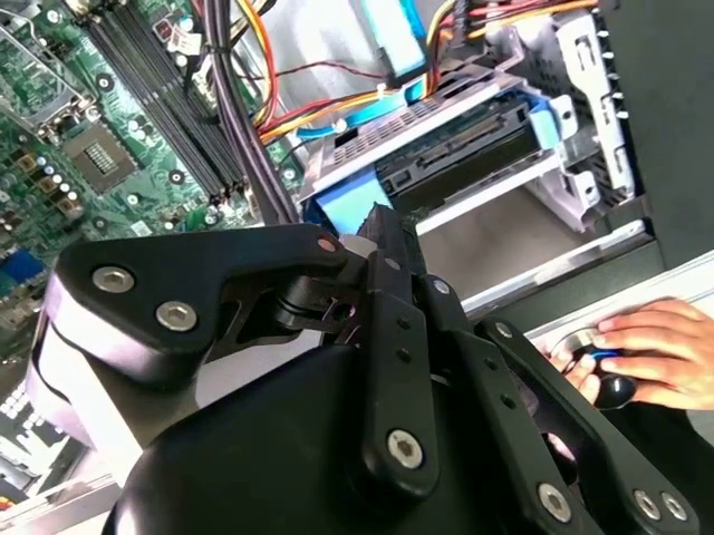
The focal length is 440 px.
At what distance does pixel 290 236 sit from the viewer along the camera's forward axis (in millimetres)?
110

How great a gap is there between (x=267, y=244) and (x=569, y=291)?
151 millimetres

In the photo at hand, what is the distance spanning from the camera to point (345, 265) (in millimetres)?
118

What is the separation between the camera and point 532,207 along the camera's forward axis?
0.276 m

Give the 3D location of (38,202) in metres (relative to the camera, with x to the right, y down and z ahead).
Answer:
(-0.239, -0.047, 0.330)

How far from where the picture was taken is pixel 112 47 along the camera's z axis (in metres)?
0.277

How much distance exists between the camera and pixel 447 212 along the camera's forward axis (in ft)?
0.651

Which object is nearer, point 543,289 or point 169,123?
point 543,289

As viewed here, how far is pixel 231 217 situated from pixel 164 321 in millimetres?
282

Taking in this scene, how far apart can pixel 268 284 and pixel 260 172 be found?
0.166 metres

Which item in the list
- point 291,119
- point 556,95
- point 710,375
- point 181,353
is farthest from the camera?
point 710,375

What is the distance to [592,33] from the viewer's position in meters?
0.153

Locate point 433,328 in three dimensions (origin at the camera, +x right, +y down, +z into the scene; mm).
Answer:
(19, 16, 110)

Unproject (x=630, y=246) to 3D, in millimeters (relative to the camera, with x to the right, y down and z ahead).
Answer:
(120, -8, 190)

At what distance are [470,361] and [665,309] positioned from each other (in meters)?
0.403

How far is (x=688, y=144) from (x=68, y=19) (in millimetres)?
343

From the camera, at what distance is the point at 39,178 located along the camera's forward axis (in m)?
0.320

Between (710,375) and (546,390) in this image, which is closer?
(546,390)

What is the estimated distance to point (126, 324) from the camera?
0.066 metres

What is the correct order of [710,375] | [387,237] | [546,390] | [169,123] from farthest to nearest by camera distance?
[710,375], [169,123], [387,237], [546,390]

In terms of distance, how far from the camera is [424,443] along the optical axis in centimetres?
6.6

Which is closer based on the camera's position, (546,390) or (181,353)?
(181,353)

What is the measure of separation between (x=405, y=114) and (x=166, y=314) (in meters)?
0.182
